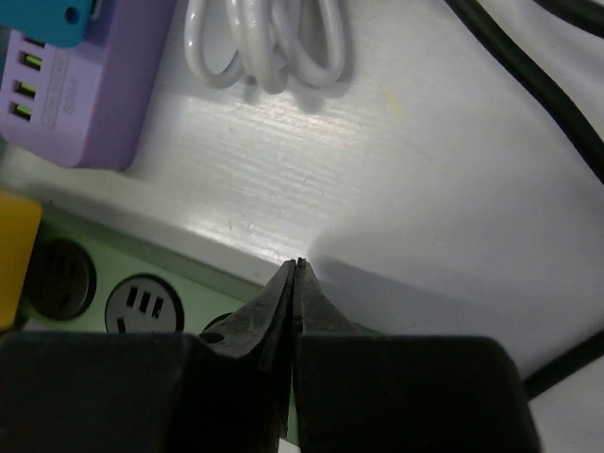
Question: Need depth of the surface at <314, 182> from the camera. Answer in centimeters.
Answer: 15.9 cm.

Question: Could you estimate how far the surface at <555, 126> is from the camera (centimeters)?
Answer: 13.3 cm.

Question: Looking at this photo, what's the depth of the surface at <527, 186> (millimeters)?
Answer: 138 mm.

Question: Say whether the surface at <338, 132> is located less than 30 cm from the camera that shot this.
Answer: Yes.

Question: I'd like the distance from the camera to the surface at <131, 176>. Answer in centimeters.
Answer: 18.3 cm.

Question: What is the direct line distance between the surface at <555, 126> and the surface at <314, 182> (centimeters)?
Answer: 9.3 cm.

